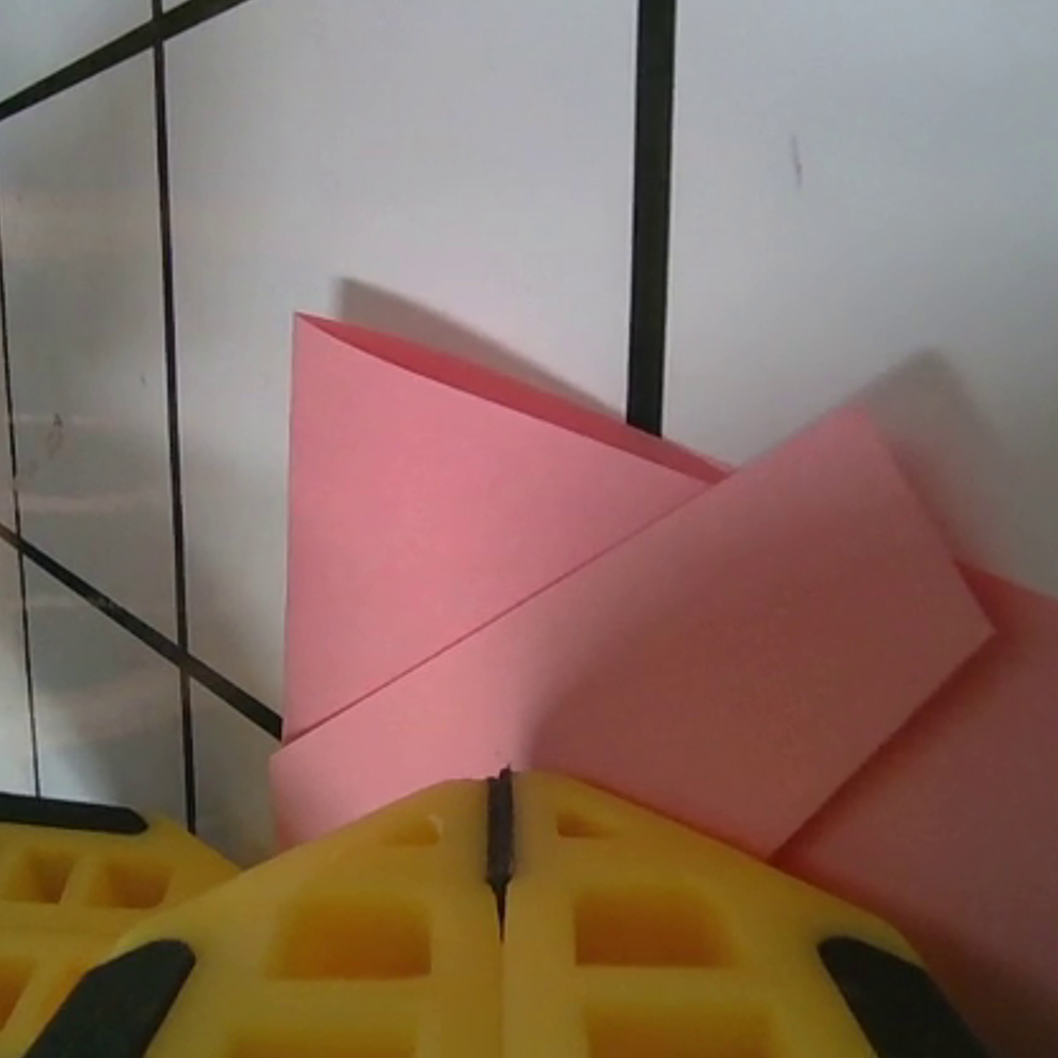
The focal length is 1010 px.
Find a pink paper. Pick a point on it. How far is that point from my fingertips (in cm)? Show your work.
Where the fingertips would meet: at (503, 834), depth: about 9.3 cm
Pink paper: at (716, 671), depth: about 7.7 cm
Forward = object depth - fingertip depth = 7.7 - 9.3 = -1.6 cm
Right of the fingertips: about 1.6 cm
Down from the fingertips: about -1.8 cm
Total distance = sqrt(forward^2 + right^2 + down^2) = sqrt((-1.6)^2 + 1.6^2 + (-1.8)^2) = 2.9 cm
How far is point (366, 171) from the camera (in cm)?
11.2
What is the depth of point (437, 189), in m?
0.102
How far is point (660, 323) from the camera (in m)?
0.081
